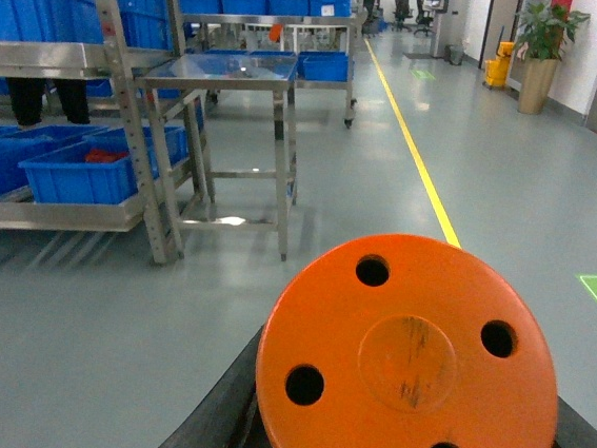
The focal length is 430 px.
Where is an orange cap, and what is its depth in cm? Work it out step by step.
Position in the image: (408, 358)
Edge pixels: (258, 357), (550, 357)
Size in pixels = 550 − 258 = 292 px
Physical size ≈ 4.6 cm
Distance = focal length × physical size / size in pixels = 430 × 4.6 / 292 = 6.8 cm
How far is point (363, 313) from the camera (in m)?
0.068
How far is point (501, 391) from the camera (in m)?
0.065
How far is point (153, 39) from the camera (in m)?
1.859
